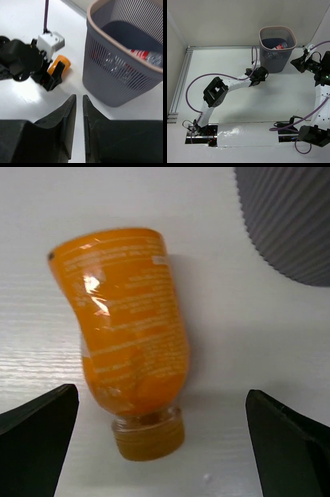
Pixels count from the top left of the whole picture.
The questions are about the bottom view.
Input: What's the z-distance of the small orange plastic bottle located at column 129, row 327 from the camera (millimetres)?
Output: 143
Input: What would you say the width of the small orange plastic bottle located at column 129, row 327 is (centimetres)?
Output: 5.5
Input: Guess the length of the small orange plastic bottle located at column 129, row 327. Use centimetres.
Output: 11.5
